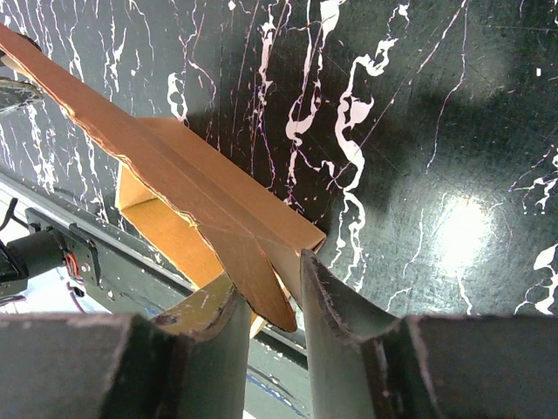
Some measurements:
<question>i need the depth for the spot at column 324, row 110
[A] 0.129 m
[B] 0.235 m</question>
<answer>[B] 0.235 m</answer>
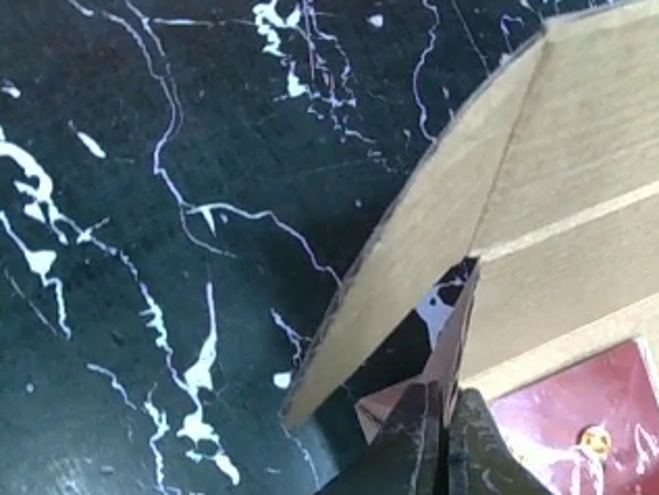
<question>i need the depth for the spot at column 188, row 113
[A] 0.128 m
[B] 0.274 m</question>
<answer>[B] 0.274 m</answer>
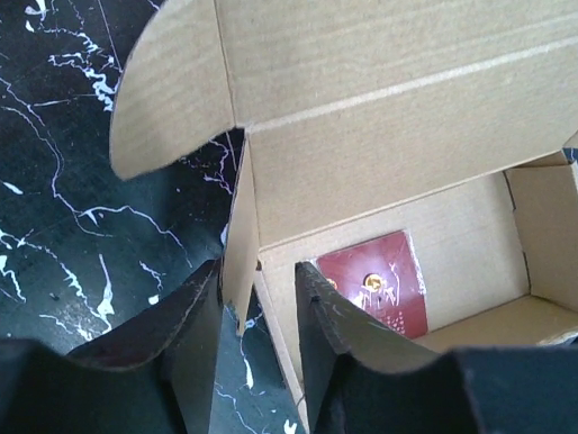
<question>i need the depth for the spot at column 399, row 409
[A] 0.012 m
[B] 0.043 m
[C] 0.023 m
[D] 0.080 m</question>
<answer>[B] 0.043 m</answer>
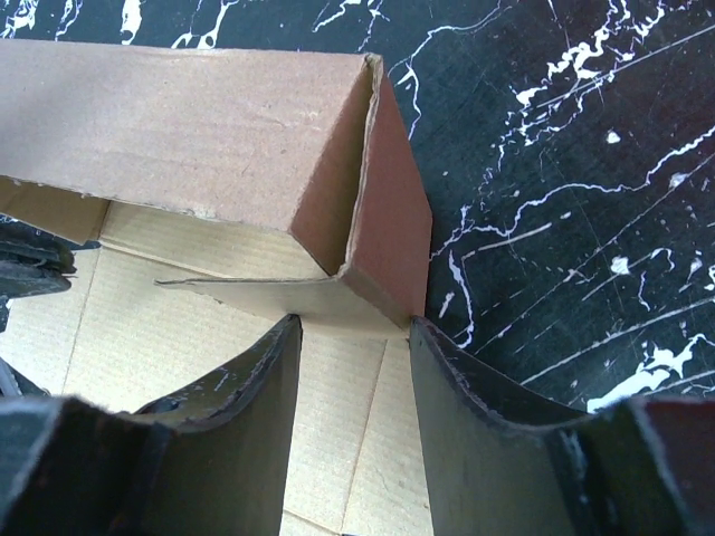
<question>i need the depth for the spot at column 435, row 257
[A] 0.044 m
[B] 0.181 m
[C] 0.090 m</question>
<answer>[B] 0.181 m</answer>
